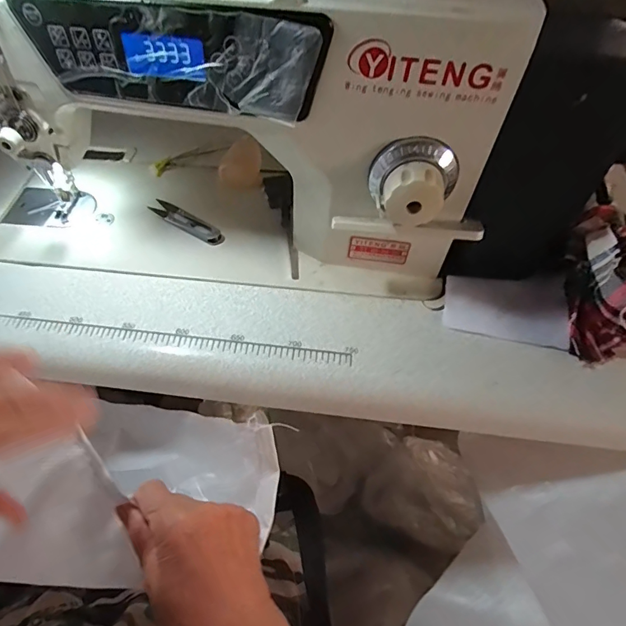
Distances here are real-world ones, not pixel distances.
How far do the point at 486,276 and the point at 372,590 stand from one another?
642 millimetres

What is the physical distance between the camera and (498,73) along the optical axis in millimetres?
298

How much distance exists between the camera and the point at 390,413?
1.206 ft

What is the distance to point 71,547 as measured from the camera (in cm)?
27.4

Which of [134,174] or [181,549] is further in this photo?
[134,174]

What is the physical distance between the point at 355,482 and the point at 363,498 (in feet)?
0.12

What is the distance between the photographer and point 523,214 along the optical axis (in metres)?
0.38

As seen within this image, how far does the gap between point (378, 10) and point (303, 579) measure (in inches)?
19.12

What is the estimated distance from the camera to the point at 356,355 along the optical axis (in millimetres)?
376

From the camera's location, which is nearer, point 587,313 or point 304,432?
point 587,313

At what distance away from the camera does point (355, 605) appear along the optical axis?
2.489 feet

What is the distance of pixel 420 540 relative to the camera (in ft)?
2.66

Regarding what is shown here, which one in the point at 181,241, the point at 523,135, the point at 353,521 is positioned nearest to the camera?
the point at 523,135

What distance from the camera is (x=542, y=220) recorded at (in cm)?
38.3

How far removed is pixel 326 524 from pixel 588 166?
76.2cm

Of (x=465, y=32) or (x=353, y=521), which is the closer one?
(x=465, y=32)

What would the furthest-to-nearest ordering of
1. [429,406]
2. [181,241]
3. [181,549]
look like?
[181,241] > [429,406] > [181,549]

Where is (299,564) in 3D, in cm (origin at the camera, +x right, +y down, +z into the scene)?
(-1.5, 27.3, 45.1)

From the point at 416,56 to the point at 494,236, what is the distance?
164 millimetres

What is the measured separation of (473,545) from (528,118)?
0.45 metres

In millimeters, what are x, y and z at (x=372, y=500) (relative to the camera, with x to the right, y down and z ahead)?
(118, 381, 866)

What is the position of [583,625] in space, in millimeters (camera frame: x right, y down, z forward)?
(213, 249, 344)

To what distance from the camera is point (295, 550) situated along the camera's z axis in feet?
1.53
